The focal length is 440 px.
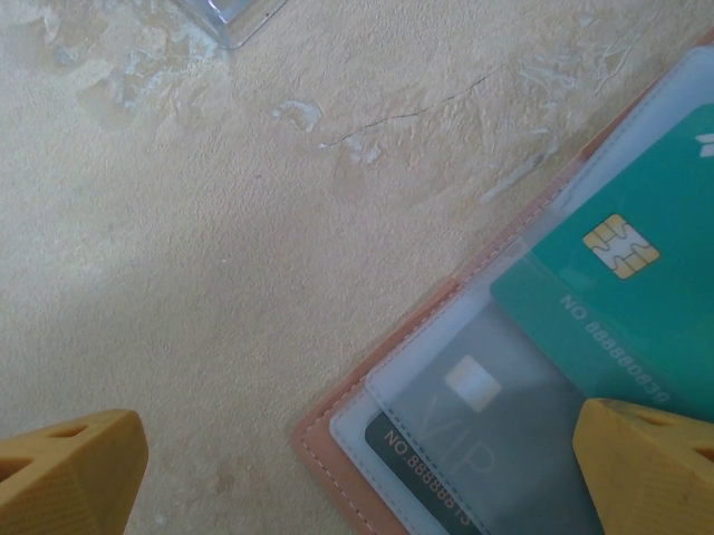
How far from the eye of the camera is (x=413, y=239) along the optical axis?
0.115m

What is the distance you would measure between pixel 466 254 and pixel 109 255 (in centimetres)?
10.5

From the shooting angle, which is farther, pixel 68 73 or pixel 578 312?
pixel 68 73

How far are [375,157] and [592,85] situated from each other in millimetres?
61

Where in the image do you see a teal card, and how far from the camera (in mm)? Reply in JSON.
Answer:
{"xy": [626, 279], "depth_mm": 87}

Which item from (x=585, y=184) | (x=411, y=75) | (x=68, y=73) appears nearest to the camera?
(x=585, y=184)

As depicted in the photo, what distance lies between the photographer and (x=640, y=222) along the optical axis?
8.5 cm

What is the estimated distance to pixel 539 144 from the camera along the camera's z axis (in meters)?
0.114

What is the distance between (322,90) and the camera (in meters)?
0.129

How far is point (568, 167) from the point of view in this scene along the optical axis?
112 mm

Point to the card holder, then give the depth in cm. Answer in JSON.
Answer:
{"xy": [316, 437], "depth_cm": 11.1}

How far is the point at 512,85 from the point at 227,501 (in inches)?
5.30

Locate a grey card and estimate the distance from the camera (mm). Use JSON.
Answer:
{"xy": [503, 412], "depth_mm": 97}

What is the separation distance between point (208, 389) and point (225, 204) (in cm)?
5.3

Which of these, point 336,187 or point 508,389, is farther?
point 336,187

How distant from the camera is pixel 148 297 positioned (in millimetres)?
127

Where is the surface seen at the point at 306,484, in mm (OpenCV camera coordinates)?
(-12, 55, 109)

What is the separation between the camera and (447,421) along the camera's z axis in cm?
9.9

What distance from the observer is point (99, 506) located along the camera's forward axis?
80mm

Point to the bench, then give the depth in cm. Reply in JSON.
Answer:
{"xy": [223, 223], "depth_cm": 12.7}

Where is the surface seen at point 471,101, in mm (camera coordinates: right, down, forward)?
(33, -45, 120)
